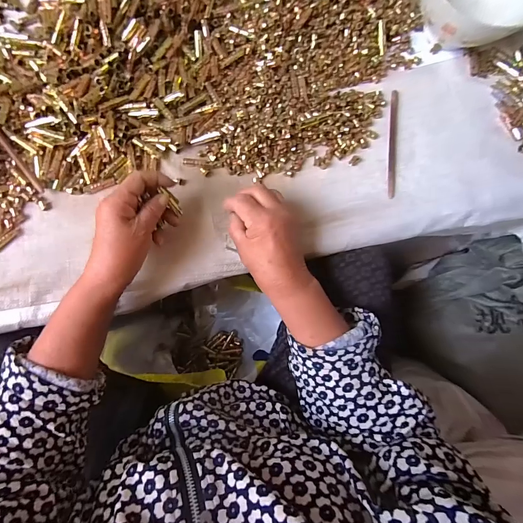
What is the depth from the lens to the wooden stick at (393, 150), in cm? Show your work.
Edges: (394, 90), (391, 198)
Real size parallel to the image plane ≈ 13.6 cm
Size in the image = √((394 - 391)² + (198 - 90)²) = 108 px
Focal length ≈ 310 px
Distance = focal length × real size / size in the image = 310 × 13.6 / 108 = 39.0 cm
